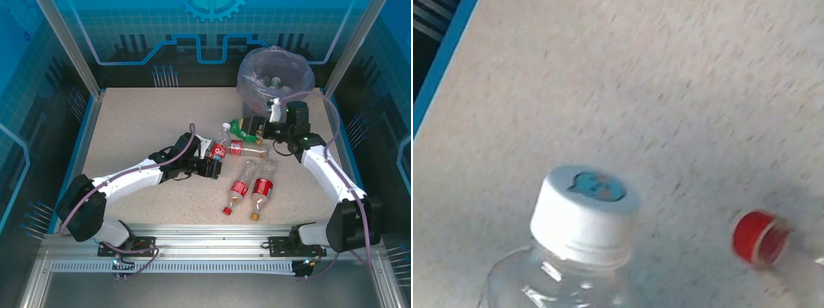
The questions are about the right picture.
The z-distance from the camera to the white plastic cap seen at column 584, row 212 is 17cm.
The estimated width of the white plastic cap seen at column 584, row 212 is 3cm.
